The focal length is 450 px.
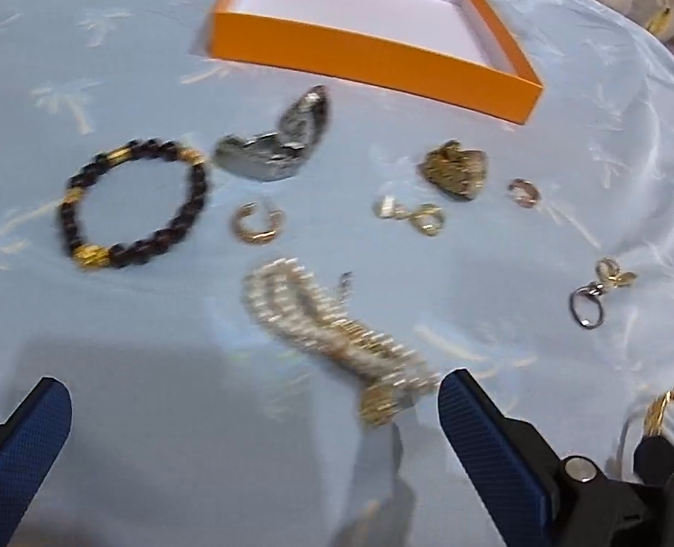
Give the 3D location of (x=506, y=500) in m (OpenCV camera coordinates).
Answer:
(0.036, 0.046, 0.080)

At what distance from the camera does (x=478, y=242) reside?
195 millimetres

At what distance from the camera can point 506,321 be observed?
173mm

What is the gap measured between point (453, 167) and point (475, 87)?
0.090 m

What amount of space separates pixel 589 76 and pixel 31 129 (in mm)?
452

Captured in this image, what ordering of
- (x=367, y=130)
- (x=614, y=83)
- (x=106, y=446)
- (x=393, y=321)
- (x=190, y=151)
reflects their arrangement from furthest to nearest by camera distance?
(x=614, y=83) → (x=367, y=130) → (x=190, y=151) → (x=393, y=321) → (x=106, y=446)

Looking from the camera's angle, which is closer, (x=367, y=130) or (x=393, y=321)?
(x=393, y=321)

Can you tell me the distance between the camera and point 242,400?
5.10 inches

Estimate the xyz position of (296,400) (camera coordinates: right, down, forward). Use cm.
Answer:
(-1.1, 3.9, 13.4)

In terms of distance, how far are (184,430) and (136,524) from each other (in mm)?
32

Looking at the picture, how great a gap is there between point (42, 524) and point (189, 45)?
0.857 feet

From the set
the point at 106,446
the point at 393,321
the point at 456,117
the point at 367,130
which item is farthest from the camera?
the point at 456,117

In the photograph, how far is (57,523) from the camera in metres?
0.092

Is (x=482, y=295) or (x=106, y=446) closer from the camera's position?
(x=106, y=446)

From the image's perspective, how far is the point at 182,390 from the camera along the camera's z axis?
0.126 metres

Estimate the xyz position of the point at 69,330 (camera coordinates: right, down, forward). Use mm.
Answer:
(-84, 20, 126)

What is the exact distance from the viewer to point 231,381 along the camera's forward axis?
132mm

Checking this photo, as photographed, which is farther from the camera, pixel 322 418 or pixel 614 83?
pixel 614 83

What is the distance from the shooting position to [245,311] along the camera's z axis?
5.81 inches

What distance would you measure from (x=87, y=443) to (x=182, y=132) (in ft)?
0.468

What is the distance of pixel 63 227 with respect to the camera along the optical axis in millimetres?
142

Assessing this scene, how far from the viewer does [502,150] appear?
24.8 cm

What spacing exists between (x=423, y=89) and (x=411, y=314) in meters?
0.158
